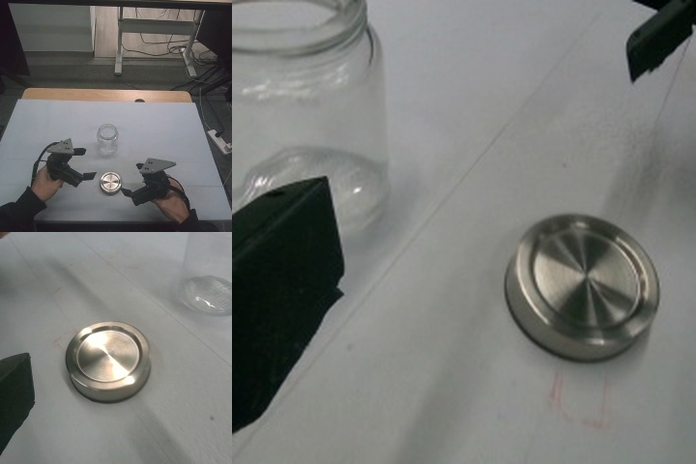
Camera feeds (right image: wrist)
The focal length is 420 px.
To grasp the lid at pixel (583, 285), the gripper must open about 7 centimeters.
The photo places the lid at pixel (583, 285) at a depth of 19 centimeters.
